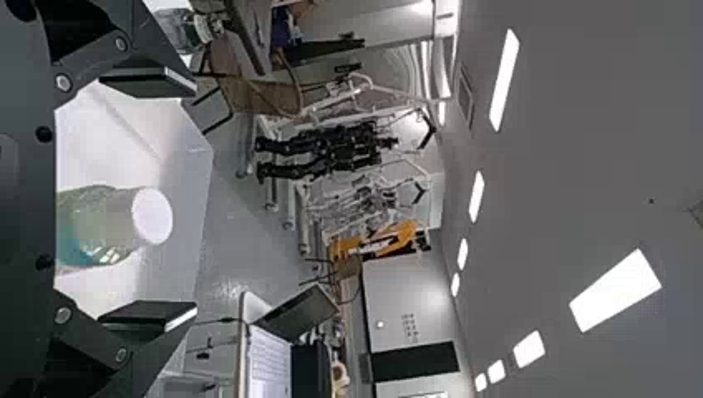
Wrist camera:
[INFO] point 115,234 depth from viewpoint (inches): 9.3
[INFO] point 87,218 depth from viewpoint (inches): 9.3
[INFO] point 70,224 depth from viewpoint (inches): 9.2
